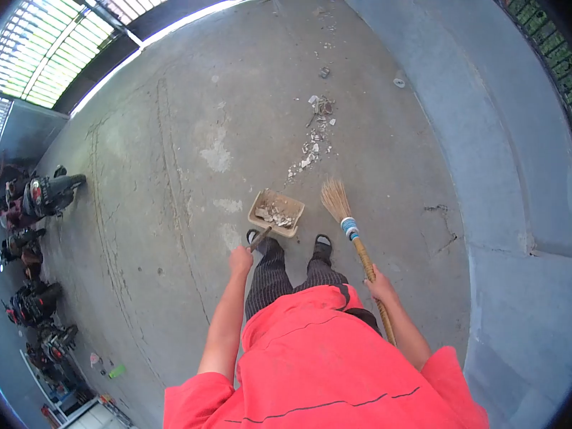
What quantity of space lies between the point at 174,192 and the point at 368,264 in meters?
1.385

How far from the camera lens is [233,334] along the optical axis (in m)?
0.392

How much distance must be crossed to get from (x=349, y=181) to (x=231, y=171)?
30.36 inches

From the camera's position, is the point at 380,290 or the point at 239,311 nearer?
the point at 239,311

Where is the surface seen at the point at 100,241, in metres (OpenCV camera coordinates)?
(-1.796, 0.256, 1.560)

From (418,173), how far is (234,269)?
4.416 ft

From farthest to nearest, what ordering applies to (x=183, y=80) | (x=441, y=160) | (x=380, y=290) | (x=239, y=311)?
1. (x=183, y=80)
2. (x=441, y=160)
3. (x=380, y=290)
4. (x=239, y=311)

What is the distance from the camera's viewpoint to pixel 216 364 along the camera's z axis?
305 millimetres

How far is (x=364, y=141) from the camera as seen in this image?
1349 mm

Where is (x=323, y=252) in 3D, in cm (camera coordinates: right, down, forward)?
(23.0, 23.2, 131.2)

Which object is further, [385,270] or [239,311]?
[385,270]

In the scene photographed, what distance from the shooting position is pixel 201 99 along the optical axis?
140.0cm

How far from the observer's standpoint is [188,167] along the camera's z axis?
4.729 ft

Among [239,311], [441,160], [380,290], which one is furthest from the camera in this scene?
[441,160]

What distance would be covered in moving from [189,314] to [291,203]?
1153 mm

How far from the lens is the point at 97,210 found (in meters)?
1.551

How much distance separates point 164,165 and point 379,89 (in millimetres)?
1696

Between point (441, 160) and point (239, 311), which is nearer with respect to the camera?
point (239, 311)

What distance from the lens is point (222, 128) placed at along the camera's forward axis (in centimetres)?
140.3

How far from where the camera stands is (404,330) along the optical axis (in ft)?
1.308

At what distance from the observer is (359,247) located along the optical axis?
742 mm

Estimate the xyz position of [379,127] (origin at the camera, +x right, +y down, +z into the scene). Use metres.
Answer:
(0.648, -0.601, 1.336)

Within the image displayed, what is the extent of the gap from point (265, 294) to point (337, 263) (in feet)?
2.531
